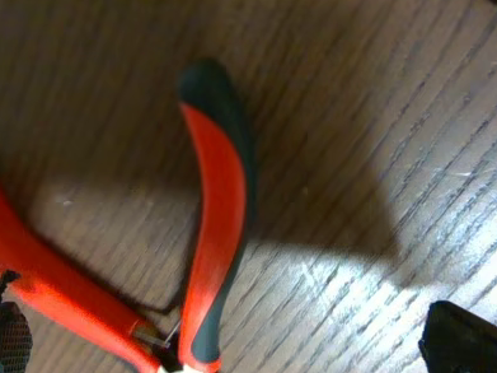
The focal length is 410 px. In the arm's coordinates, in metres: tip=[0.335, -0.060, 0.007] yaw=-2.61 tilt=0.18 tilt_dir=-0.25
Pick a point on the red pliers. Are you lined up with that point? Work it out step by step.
Red pliers: pixel (52, 287)
Going straight down, the gripper lands at: (228, 307)
Gap right in the image ≈ -0.047 m
Gap up in the image ≈ 0.002 m
Image right, in the arm's axes = (cos(yaw), sin(yaw)) = (cos(-2.61), sin(-2.61)) = (-0.862, -0.507)
Image up, in the arm's axes = (-sin(yaw), cos(yaw)) = (0.507, -0.862)
Move = gap right × image right + gap up × image up = -0.047 × (-0.862, -0.507) + 0.002 × (0.507, -0.862) = (0.042, 0.022) m
New position = tip + move = (0.335, -0.060) + (0.042, 0.022) = (0.377, -0.038) m
Distance to move = √(0.042² + 0.022²) = 0.047 m
Lined up (within 0.02 m)? 0.047 ≥ 0.02, so no
